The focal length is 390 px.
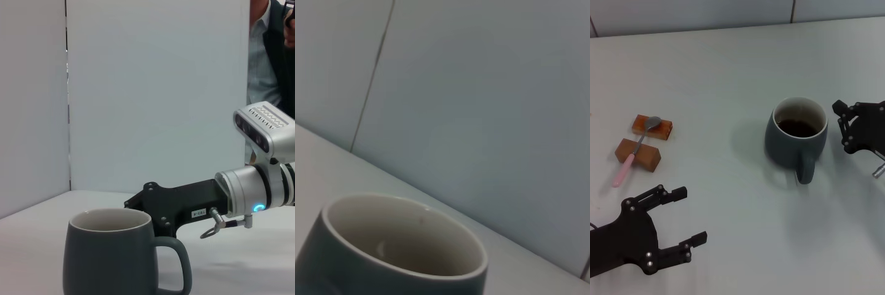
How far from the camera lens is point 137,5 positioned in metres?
0.783

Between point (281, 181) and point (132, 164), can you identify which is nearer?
point (281, 181)

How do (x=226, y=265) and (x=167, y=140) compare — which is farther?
(x=167, y=140)

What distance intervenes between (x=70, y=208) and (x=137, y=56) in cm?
33.5

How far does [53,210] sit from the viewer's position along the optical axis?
725 millimetres

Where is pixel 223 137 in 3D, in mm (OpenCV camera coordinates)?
(150, -20, 772)

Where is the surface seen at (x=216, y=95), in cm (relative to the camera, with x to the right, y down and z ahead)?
(13.6, -10.1, 76.4)

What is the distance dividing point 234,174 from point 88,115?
1.606ft

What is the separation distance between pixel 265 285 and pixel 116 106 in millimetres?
505

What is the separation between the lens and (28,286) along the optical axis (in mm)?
434

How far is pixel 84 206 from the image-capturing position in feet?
2.468

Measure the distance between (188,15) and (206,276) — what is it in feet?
1.661

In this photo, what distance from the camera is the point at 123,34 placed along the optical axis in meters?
0.802

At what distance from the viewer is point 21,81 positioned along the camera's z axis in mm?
708

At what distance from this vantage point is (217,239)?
576 mm

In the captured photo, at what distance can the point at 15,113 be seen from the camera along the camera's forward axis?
2.289ft

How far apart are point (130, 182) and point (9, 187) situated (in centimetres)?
26.2

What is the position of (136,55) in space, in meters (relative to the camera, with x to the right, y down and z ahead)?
(-0.022, -0.191, 0.801)

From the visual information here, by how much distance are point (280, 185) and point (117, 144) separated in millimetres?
470

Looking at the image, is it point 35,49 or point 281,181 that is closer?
point 281,181

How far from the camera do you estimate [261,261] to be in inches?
19.70
